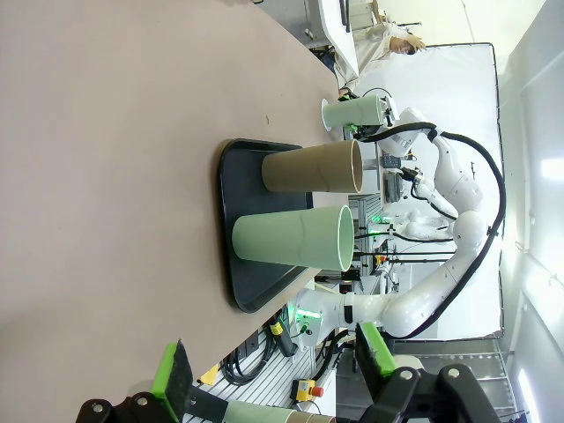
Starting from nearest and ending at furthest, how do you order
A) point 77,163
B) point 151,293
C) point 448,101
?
1. point 77,163
2. point 151,293
3. point 448,101

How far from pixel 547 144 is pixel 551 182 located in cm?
39.2

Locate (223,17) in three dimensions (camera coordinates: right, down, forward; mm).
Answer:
(-81, -311, 423)

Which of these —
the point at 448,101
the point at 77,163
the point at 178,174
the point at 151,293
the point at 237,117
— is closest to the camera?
the point at 77,163

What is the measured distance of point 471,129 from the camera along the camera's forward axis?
2.511 meters

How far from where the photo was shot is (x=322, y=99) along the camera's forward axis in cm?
87.2

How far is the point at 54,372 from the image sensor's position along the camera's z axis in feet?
0.655

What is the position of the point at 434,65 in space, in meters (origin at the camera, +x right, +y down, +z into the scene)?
(1.469, -1.412, 2.473)

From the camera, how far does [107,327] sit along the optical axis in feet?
0.852

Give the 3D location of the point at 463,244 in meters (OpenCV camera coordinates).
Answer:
(0.542, 0.075, 0.812)

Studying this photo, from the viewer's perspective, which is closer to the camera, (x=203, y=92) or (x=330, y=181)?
(x=203, y=92)

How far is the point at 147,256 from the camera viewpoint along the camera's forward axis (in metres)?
0.312

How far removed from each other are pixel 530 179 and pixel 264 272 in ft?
12.241

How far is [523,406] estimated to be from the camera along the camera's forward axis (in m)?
2.470

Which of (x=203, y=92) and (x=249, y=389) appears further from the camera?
(x=249, y=389)

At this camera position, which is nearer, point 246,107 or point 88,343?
point 88,343

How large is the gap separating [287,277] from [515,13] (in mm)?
3981

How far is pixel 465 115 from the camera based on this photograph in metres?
2.489

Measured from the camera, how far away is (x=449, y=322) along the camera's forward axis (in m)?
2.551

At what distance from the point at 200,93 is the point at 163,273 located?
0.756 feet

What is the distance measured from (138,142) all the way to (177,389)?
10.27 inches

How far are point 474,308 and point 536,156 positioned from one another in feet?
5.938

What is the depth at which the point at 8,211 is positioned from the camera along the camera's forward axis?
17.6 cm
